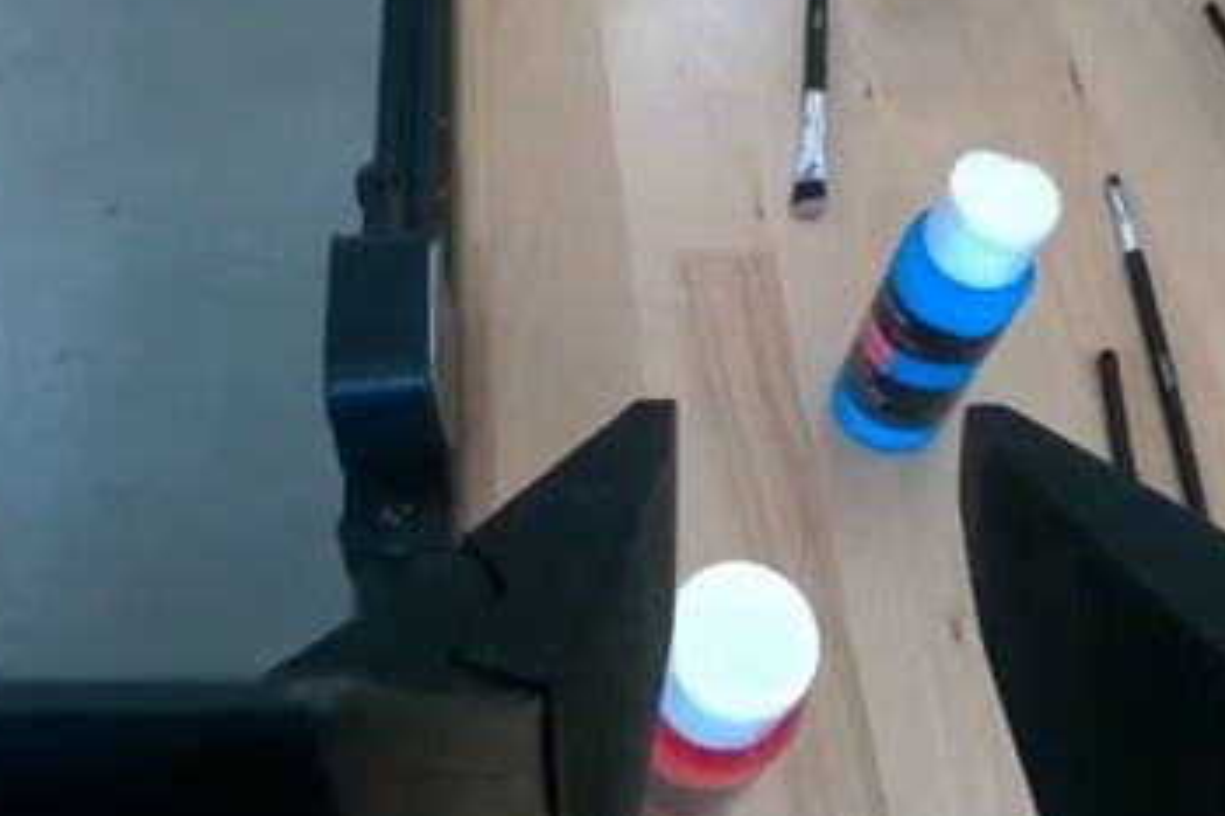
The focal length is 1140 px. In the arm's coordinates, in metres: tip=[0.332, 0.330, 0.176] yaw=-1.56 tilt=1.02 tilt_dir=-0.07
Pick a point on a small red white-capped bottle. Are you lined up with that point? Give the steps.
Small red white-capped bottle: pixel (743, 632)
Spot straight below the gripper: (714, 734)
Error right in the image ≈ 0.004 m
Error up in the image ≈ 0.014 m
Image right, in the arm's axes = (cos(yaw), sin(yaw)) = (cos(-1.56), sin(-1.56)) = (0.011, -1.000)
Image up, in the arm's axes = (-sin(yaw), cos(yaw)) = (1.000, 0.011)
Move = error right × image right + error up × image up = 0.004 × (0.011, -1.000) + 0.014 × (1.000, 0.011) = (0.014, -0.004) m
Goal = tip + move = (0.332, 0.330) + (0.014, -0.004) = (0.346, 0.326) m
Length of the move = √(0.014² + (-0.004)²) = 0.015 m
Lined up (within 0.02 m)? 0.015 < 0.02, so yes
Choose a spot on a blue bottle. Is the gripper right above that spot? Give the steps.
Blue bottle: pixel (960, 271)
Spot straight below the gripper: (714, 734)
Error right in the image ≈ 0.060 m
Error up in the image ≈ 0.110 m
Image right, in the arm's axes = (cos(yaw), sin(yaw)) = (cos(-1.56), sin(-1.56)) = (0.011, -1.000)
Image up, in the arm's axes = (-sin(yaw), cos(yaw)) = (1.000, 0.011)
Move = error right × image right + error up × image up = 0.060 × (0.011, -1.000) + 0.110 × (1.000, 0.011) = (0.111, -0.059) m
Goal = tip + move = (0.332, 0.330) + (0.111, -0.059) = (0.443, 0.271) m
Length of the move = √(0.111² + (-0.059)²) = 0.126 m
Lined up (within 0.02 m)? 0.126 ≥ 0.02, so no
